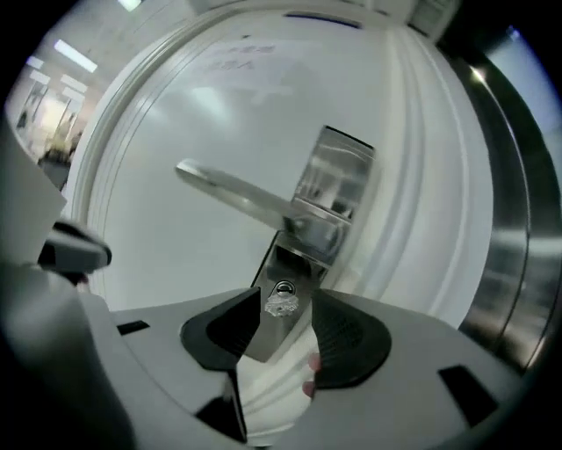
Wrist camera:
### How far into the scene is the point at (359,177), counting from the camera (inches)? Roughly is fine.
About 5 inches.

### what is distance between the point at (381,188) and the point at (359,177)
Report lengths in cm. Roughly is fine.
About 3 centimeters.

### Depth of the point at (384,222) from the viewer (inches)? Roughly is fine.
About 4 inches.

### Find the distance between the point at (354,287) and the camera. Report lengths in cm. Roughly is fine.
About 11 centimeters.

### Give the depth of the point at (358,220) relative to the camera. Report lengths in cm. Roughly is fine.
About 13 centimeters.

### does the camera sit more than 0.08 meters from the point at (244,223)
Yes.

